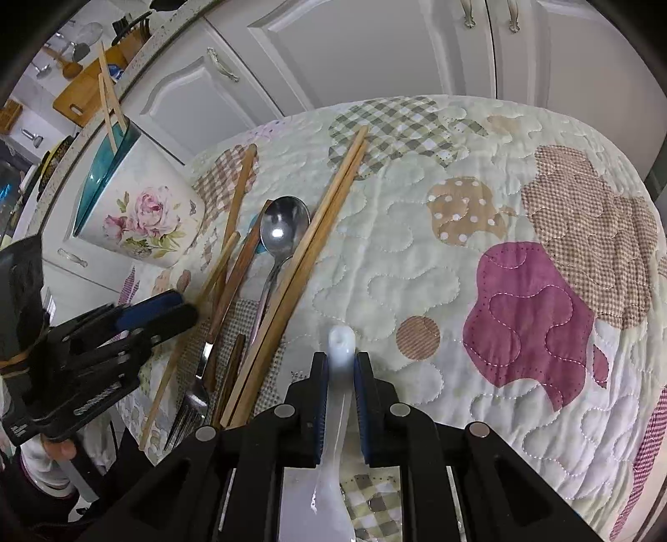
Prompt: Can you tell how far the fork seen at (190, 411) is from the camera (centimeters)? A rough figure will do.
Response: 16 centimeters.

Prompt: Depth to the quilted cloth seen at (417, 271), please. [centimeters] A rough figure will do.
Response: 13 centimeters.

Prompt: What's the depth to the white ceramic spoon seen at (340, 346) (centimeters)? A rough figure will do.
Response: 12 centimeters.

Prompt: depth from camera for the metal spoon seen at (284, 229)
[centimeters] A rough figure will do.
Response: 15 centimeters.

Prompt: Is the spot at pixel (420, 432) more in the foreground than the floral holder seen at (142, 217)? Write 1 for yes and 0 for no.
Response: 1

Prompt: Tell me which of the spot at pixel (284, 185) and the spot at pixel (379, 298) is more distant from the lens.
Response: The spot at pixel (284, 185).

Prompt: Based on this photo, what's the distance between the metal spoon seen at (284, 229) and the fork seen at (190, 411) (centimeters)? A rough figure will do.
Response: 15 centimeters.

Prompt: Pick the nearer of the spot at pixel (245, 367) and the spot at pixel (419, 335).
Response: The spot at pixel (419, 335).

